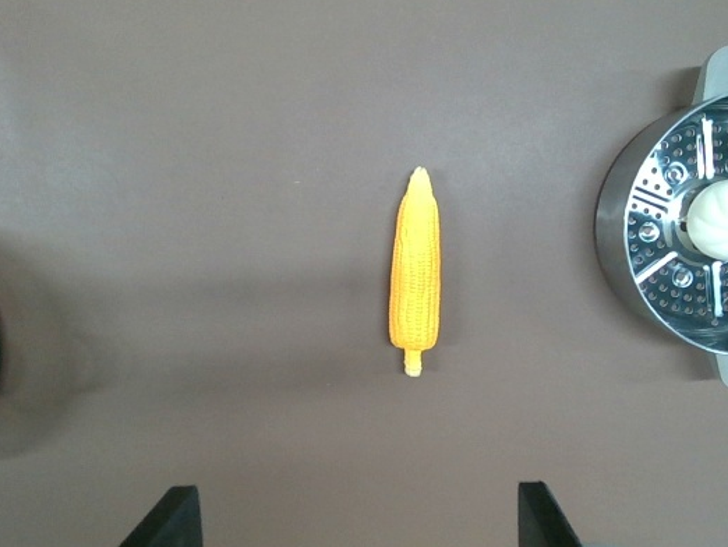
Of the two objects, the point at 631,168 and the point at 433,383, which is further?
the point at 433,383

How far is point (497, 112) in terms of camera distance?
536 mm

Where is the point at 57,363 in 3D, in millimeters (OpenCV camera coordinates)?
(-338, 100, 610)

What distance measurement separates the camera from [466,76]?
535mm

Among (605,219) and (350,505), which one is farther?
(350,505)

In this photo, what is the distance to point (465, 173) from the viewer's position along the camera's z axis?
547 millimetres

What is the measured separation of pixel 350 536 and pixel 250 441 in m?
0.16

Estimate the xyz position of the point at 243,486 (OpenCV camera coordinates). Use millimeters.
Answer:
(-136, 241, 609)

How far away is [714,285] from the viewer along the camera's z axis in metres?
0.53

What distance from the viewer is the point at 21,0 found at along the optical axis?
1.854 ft

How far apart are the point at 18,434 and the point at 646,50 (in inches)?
30.91

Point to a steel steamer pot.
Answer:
[632,222]

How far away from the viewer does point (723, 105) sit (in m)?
0.47

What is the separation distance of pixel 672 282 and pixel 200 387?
0.52m

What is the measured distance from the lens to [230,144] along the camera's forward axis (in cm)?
56.4

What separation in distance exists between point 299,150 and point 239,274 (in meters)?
0.14

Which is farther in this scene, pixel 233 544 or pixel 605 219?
pixel 233 544

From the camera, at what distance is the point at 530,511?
0.424ft
